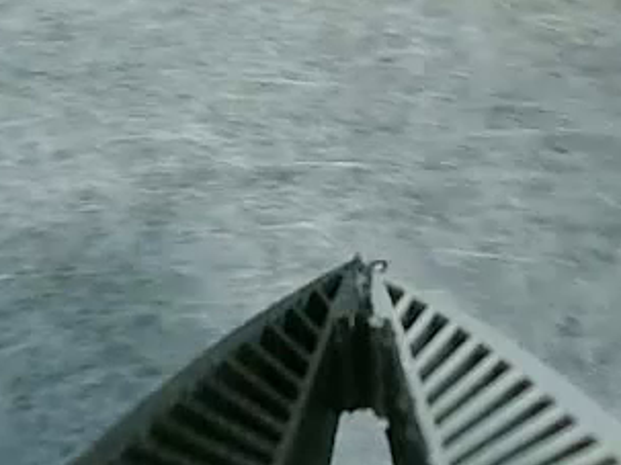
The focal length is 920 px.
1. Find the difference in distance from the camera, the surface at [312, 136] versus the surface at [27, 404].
Seen from the camera, the surface at [312, 136] lies further off than the surface at [27, 404] by about 3.5 centimeters.
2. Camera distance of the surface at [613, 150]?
The depth at the surface at [613, 150] is 23.0 centimeters.
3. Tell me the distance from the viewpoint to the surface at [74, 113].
In camera coordinates, the surface at [74, 113] has a depth of 22.8 centimeters.
